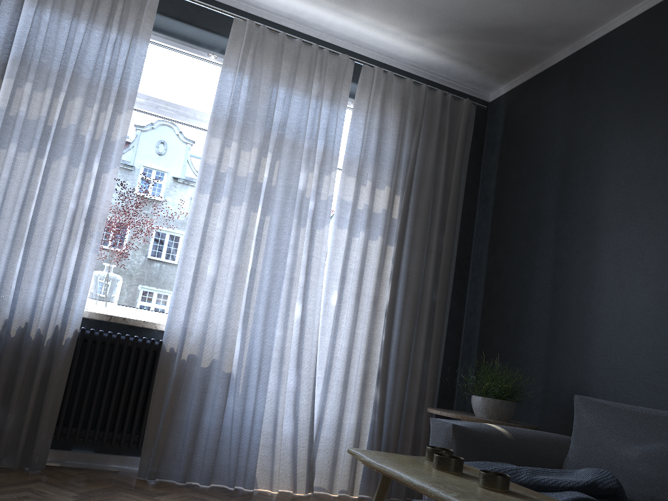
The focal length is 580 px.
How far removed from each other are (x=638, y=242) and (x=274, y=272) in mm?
1985

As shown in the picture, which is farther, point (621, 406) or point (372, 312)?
point (372, 312)

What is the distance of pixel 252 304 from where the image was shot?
3.39 metres

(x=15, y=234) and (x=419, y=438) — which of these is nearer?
(x=15, y=234)

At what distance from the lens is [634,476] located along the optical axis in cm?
222

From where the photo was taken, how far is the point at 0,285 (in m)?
2.96

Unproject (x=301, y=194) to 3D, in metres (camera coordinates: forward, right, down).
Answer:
(3.62, -0.20, -0.41)

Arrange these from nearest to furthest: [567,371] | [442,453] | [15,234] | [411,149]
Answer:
[442,453], [15,234], [567,371], [411,149]

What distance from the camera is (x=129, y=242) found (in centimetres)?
339

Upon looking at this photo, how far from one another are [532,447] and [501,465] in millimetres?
295

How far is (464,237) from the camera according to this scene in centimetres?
428

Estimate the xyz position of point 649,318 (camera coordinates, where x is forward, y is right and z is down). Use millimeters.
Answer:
(2781, 1516, 280)

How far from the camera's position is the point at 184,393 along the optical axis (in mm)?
3251

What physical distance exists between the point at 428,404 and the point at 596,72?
2.30 metres

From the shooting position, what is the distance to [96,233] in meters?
3.17

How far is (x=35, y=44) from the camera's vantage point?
3158 millimetres

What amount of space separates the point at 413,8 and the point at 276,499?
3.02m

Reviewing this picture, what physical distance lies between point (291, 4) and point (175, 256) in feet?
5.90

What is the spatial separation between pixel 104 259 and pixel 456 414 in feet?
7.41

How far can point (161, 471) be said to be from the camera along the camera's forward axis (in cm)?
316

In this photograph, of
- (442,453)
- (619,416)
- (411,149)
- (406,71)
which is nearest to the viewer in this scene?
(442,453)

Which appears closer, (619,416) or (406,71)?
(619,416)

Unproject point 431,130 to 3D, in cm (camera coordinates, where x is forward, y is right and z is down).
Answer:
(406, 68, -90)
